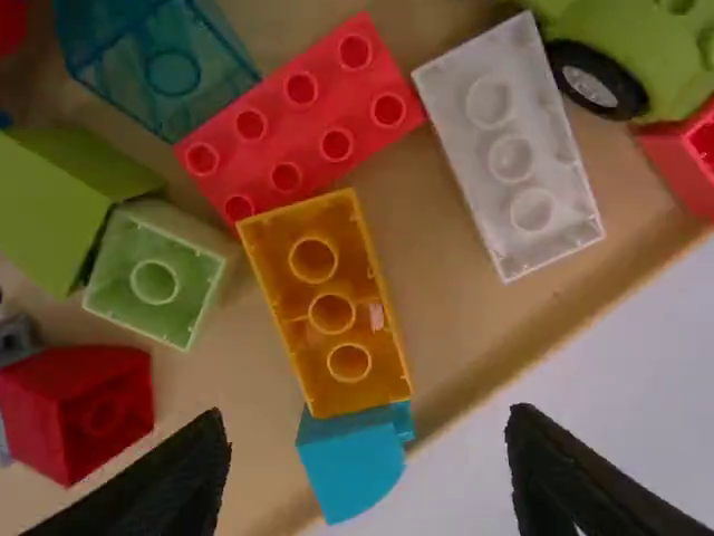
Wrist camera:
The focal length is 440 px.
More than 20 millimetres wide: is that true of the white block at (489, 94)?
Yes
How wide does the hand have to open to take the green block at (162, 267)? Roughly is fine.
32 millimetres
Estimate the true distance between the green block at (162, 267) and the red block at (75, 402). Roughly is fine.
50 millimetres
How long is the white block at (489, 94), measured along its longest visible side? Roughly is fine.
64 millimetres
